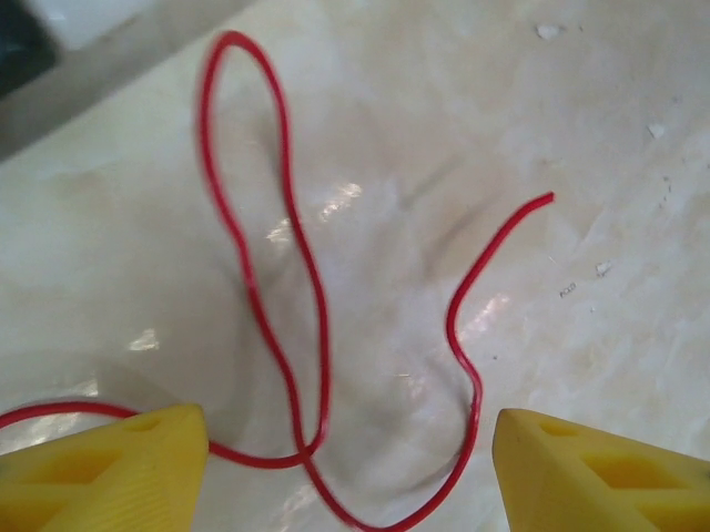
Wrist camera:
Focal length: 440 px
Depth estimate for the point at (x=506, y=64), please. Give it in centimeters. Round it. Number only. 14
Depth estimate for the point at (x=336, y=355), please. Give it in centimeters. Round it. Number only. 12
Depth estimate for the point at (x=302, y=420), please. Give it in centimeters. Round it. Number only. 12
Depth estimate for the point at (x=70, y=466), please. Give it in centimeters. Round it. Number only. 7
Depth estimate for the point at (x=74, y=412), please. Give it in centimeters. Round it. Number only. 10
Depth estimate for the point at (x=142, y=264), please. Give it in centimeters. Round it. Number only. 11
